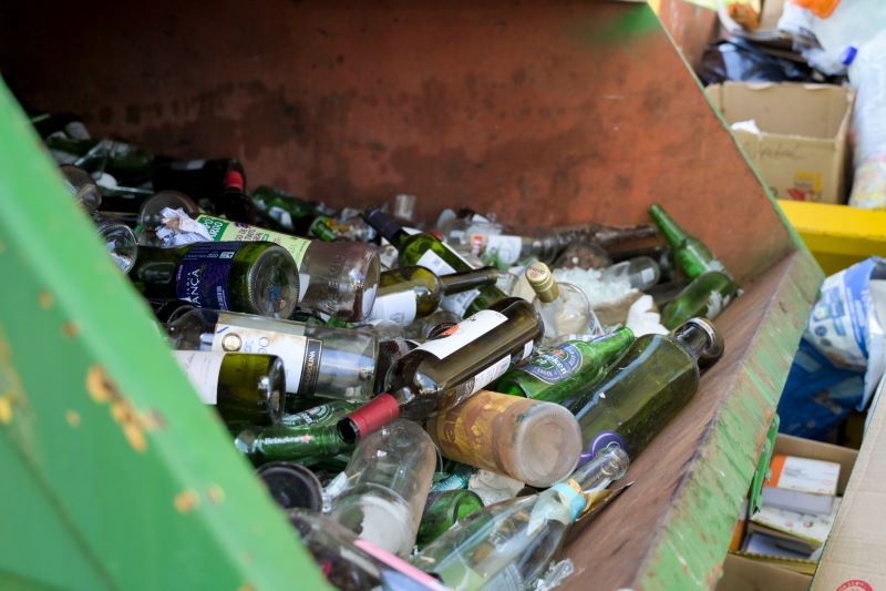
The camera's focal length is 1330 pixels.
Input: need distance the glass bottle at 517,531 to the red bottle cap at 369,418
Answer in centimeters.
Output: I get 19.4 centimeters.
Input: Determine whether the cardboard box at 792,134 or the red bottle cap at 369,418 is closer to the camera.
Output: The red bottle cap is closer.
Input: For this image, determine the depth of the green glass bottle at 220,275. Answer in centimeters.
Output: 159.9 centimeters from the camera.
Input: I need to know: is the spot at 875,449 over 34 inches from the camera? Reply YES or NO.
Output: YES
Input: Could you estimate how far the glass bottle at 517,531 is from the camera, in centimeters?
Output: 137.9 centimeters or so.
